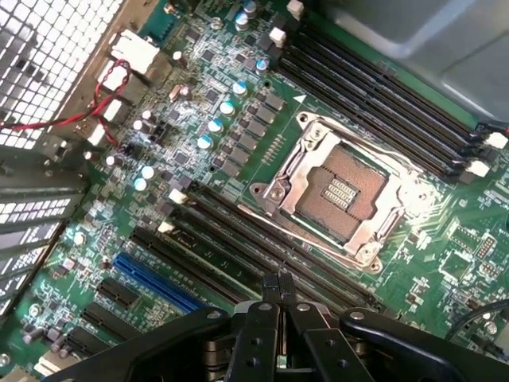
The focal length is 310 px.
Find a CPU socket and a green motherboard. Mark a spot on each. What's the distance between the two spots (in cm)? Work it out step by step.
CPU socket: pixel (339, 191), depth ≈ 20.5 cm
Green motherboard: pixel (444, 260), depth ≈ 20.5 cm
Gap across the image ≈ 8.3 cm
Depth gap = 20.5 − 20.5 = 0.0 cm
Total distance = √(gap across the image² + depth gap²) = √(8.3² + 0.0²) = 8.3 cm
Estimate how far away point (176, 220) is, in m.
0.202
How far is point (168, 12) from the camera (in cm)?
19.9
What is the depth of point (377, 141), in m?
0.204
